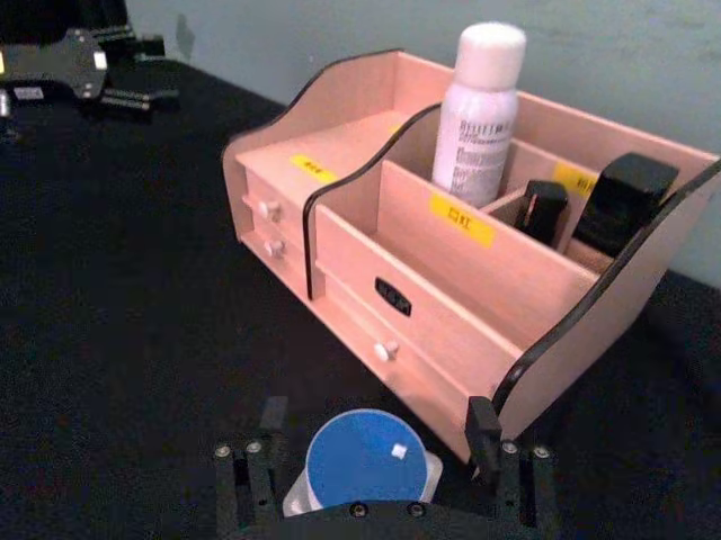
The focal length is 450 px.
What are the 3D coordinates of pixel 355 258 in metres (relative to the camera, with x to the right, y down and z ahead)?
(-0.002, -0.007, 0.272)

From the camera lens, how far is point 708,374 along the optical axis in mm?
297

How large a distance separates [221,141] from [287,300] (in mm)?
313

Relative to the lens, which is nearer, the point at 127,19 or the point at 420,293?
the point at 420,293

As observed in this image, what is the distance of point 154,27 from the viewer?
2.762 ft

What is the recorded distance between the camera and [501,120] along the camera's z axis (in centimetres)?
24.8

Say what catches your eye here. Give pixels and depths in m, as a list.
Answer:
- blue-lidded jar (361, 461): 0.193 m

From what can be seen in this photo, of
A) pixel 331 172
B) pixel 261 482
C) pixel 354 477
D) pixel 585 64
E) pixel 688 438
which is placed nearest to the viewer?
pixel 261 482

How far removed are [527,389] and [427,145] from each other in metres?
0.193

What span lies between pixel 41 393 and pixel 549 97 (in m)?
0.457

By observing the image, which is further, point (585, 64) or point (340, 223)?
point (585, 64)

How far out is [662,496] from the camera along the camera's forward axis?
0.777ft

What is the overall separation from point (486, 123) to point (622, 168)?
2.90 inches

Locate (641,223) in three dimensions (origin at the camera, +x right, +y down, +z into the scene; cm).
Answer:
(13.6, -2.3, 21.1)

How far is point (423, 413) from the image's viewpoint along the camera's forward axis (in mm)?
269

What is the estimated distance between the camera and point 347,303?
31.8cm

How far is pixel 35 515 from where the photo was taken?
0.226 meters

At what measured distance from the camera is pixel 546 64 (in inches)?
15.23
